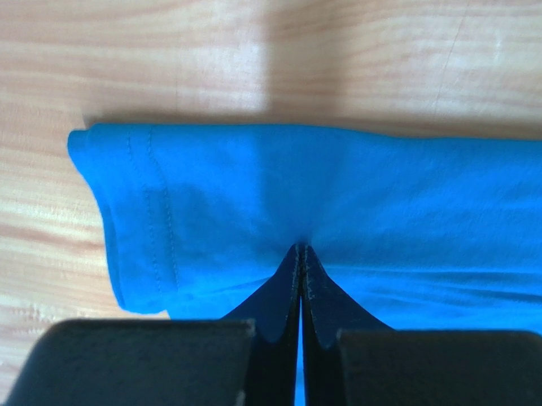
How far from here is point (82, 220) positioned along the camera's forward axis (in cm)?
16.4

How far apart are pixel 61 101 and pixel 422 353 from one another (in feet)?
0.438

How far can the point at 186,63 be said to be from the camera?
11.0cm

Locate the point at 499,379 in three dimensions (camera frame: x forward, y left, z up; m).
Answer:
(0.028, -0.019, -0.015)

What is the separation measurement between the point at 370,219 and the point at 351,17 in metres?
0.067

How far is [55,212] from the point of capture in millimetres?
163

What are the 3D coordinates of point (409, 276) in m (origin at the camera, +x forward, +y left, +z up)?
(0.143, -0.056, -0.030)

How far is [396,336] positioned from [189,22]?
3.90 inches

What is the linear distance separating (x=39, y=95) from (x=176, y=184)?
0.051 metres

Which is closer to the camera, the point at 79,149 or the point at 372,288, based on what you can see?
the point at 79,149

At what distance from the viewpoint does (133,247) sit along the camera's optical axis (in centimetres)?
15.1

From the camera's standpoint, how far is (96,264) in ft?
0.602

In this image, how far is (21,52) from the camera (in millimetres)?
116

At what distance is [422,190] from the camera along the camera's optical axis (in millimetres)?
120

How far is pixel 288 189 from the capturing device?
130mm

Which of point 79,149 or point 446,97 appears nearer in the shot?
point 446,97

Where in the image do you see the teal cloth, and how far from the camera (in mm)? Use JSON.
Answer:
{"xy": [446, 203], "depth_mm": 121}

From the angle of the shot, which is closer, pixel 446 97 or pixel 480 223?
pixel 446 97
